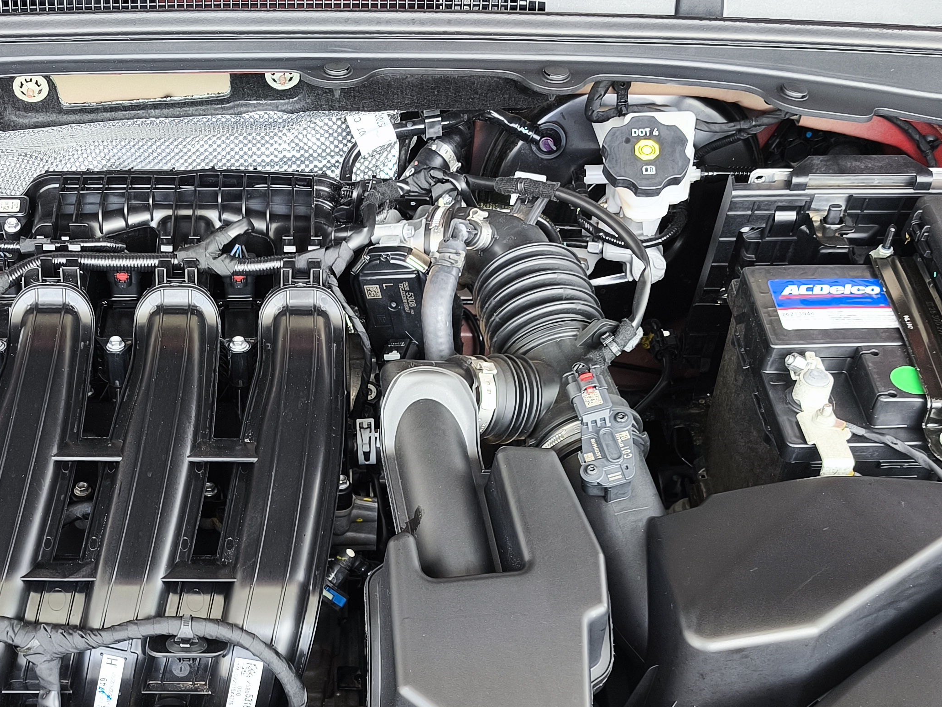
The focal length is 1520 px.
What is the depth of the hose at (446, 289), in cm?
122.1
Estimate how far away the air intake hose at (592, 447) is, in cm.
111.3
